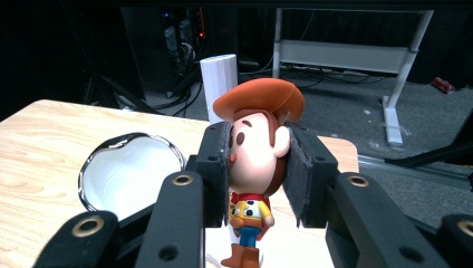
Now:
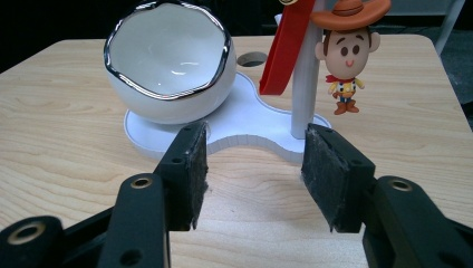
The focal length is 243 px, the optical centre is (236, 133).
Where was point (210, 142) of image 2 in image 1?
hidden
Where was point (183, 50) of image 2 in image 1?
[149, 161]
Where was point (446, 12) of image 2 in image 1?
[398, 71]
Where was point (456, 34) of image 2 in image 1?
[409, 87]
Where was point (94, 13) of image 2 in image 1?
[75, 49]
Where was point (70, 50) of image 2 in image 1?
[48, 115]
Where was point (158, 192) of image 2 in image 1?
on the gripper
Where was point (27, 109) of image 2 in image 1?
[0, 190]
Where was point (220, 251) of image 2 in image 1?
out of view
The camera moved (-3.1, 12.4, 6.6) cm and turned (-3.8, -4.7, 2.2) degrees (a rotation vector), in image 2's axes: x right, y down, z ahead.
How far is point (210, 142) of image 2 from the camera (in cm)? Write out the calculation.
Same point in image 1: hidden, so can't triangulate
Estimated depth ~ 24.9 cm
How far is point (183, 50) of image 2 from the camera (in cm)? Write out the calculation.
Same point in image 1: (149, 161)
Lens distortion: small
Without the rotation = (149, 161) rotated by (3.8, 4.7, -2.2) degrees = (172, 147)
Parallax in y = 147 - 50 = 97 px
Pixels from centre = 147 - 133 = 14 px
Depth = (focal length * move down - pixels from centre * move ahead) / parallax = (243 * 12.4 - 14 * 6.6) / 97 = (3013.2 - 92.4) / 97 = 2920.8 / 97 = 30.1 cm
